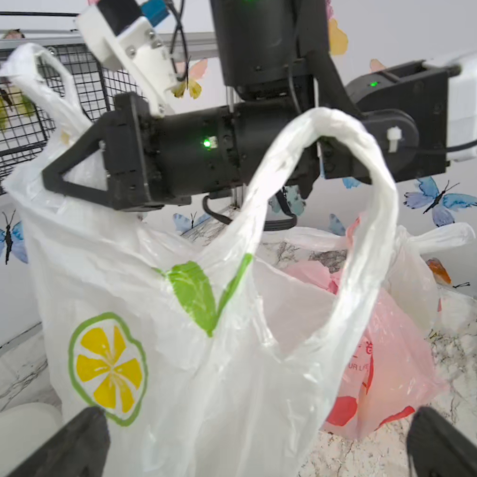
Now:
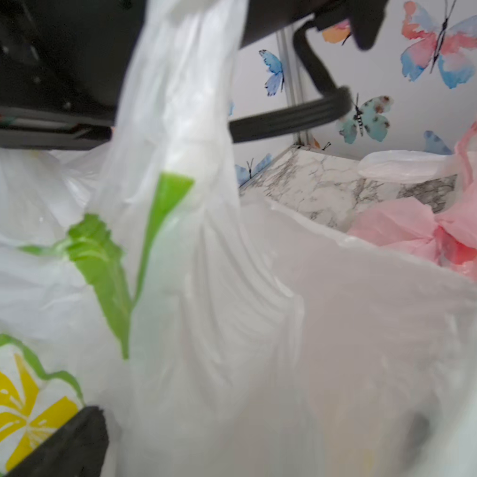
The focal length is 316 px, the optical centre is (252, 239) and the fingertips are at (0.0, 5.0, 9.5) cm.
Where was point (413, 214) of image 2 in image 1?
[317, 272]
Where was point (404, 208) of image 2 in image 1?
[312, 267]
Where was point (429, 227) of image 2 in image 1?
[327, 281]
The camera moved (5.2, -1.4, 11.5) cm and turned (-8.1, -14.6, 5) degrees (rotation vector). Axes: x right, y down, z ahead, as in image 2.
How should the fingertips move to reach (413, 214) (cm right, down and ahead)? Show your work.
In image 1: (317, 272)
Lens distortion: small
Corrected for the turn = (317, 272) rotated by (8.1, 14.6, -5) degrees = (408, 218)
Shift in x = 408 - 413 = -5 px, too small to triangulate
Estimated depth ≈ 28.0 cm
Right of the camera = (x - centre x) * depth / focal length = (413 - 252) * 28.0 / 316 = 14.3 cm
Down from the camera = (y - centre y) * depth / focal length = (214 - 239) * 28.0 / 316 = -2.2 cm
Offset = (right, down, depth) - fingertips = (14.3, -2.2, 28.0) - (0.0, 5.0, 9.5) = (14.3, -7.2, 18.5) cm
Between the fingers? no
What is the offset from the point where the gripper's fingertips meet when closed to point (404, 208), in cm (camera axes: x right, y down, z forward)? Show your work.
In image 1: (312, 267)
Lens distortion: small
Corrected for the turn = (312, 267) rotated by (8.1, 14.6, -5) degrees = (402, 213)
Shift in y = 213 - 208 = 5 px, too small to triangulate
Estimated depth ≈ 29.0 cm
Right of the camera ≈ 13.9 cm
Down from the camera ≈ -2.7 cm
Offset = (right, down, depth) - fingertips = (13.9, -2.7, 29.0) - (0.0, 5.0, 9.5) = (13.9, -7.7, 19.5) cm
Between the fingers? no
